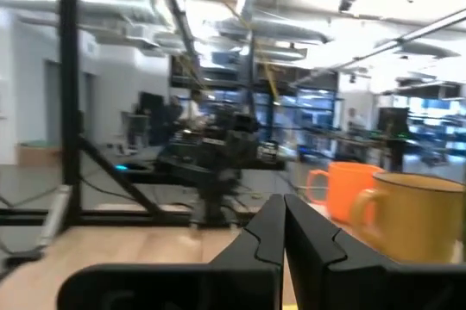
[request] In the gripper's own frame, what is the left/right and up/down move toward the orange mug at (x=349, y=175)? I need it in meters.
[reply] 0.128 right, then 0.125 down
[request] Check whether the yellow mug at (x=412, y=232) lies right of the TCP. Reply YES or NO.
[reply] YES
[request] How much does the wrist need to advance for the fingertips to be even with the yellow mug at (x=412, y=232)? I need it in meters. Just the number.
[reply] 0.172
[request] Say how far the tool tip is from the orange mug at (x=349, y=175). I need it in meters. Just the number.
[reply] 0.352
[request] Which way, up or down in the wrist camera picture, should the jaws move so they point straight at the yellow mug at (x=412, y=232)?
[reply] down
